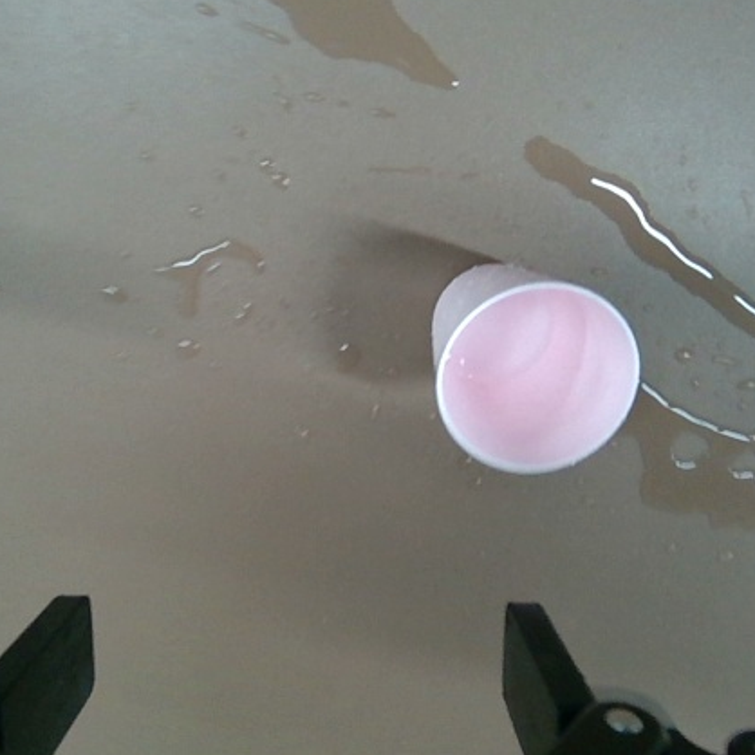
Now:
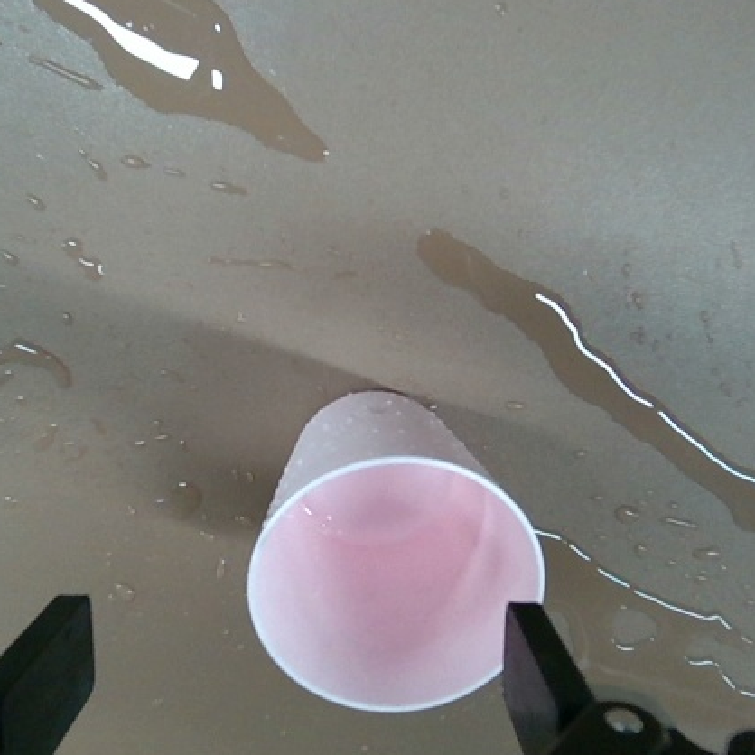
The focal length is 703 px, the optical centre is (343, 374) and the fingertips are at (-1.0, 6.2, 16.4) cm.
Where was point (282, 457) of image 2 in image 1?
[424, 319]
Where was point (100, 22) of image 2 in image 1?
out of view
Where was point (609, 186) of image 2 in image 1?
[669, 96]
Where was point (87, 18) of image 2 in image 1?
out of view
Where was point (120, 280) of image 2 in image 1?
[301, 188]
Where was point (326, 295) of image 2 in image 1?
[455, 191]
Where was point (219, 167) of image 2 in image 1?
[376, 97]
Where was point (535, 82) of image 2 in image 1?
[613, 18]
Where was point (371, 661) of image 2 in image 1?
[511, 442]
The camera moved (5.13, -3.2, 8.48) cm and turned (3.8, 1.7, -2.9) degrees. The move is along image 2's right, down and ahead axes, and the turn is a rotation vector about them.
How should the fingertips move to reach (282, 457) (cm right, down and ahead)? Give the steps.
In image 1: (424, 319)
Lens distortion: small
Without the rotation = (424, 319) rotated by (-3.8, -1.7, 2.9) degrees = (404, 369)
Shift in x = 404 − 282 = 122 px
Pixels from centre = 404 − 343 = 61 px
Depth = (focal length × move right − pixels from centre × move ahead) / shift = (703 × 5.13 − 61 × 8.48) / 122 = (3606.39 − 517.28) / 122 = 3089.11 / 122 = 25.3 cm
Right of the camera = (x − centre x) × depth / focal length = (282 − 343) × 25.3 / 703 = -2.2 cm
Down from the camera = (y − centre y) × depth / focal length = (457 − 374) × 25.3 / 703 = 3.0 cm
Offset = (right, down, depth) − fingertips = (-2.2, 3.0, 25.3) − (-1.0, 6.2, 16.4) = (-1.2, -3.2, 8.9) cm
Would closing now pinch that exact spot? no
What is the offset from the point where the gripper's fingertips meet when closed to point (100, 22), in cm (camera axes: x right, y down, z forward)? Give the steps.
In image 1: out of view, so can't triangulate
Estimated depth ≈ 21.4 cm
Right of the camera = (x − centre x) × depth / focal length = (100 − 343) × 21.4 / 703 = -7.4 cm
Down from the camera = (y − centre y) × depth / focal length = (22 − 374) × 21.4 / 703 = -10.7 cm
Offset = (right, down, depth) − fingertips = (-7.4, -10.7, 21.4) − (-1.0, 6.2, 16.4) = (-6.4, -16.9, 5.0) cm
Would closing now pinch that exact spot? no
